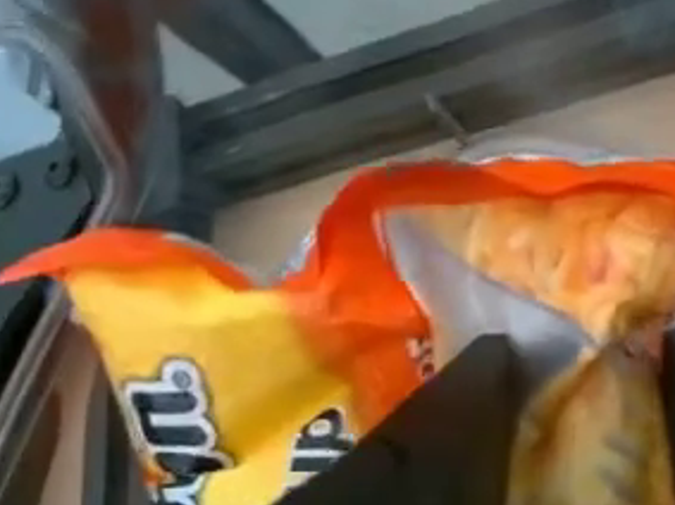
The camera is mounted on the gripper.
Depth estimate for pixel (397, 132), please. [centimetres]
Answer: 19.3 cm from the camera.
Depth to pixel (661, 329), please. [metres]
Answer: I'd estimate 0.094 m.
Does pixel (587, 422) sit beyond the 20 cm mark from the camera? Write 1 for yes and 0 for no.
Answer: 0
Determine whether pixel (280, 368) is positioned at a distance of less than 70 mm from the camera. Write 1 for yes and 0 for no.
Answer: 0
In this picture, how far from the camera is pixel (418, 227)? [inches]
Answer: Estimated at 4.3 in.
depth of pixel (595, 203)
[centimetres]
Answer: About 9.9 cm.
